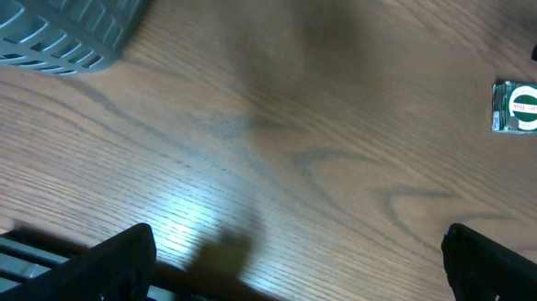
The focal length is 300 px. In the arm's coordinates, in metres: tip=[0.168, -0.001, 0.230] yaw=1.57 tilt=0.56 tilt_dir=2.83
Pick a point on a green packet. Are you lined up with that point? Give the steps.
Green packet: pixel (519, 98)
Spot straight below the gripper: (253, 180)
Gap right in the picture ~ 0.327 m
Gap up in the picture ~ 0.103 m
Picture right, in the arm's axes = (cos(yaw), sin(yaw)) = (cos(1.57), sin(1.57)) = (0.001, 1.000)
Picture up, in the arm's axes = (-sin(yaw), cos(yaw)) = (-1.000, 0.001)
Move = gap right * picture right + gap up * picture up = 0.327 * (0.001, 1.000) + 0.103 * (-1.000, 0.001) = (-0.103, 0.327) m
Target = tip + move = (0.168, -0.001) + (-0.103, 0.327) = (0.065, 0.326) m
Length of the move = sqrt((-0.103)**2 + 0.327**2) = 0.343 m
Lined up (within 0.02 m)? 0.343 >= 0.02, so no
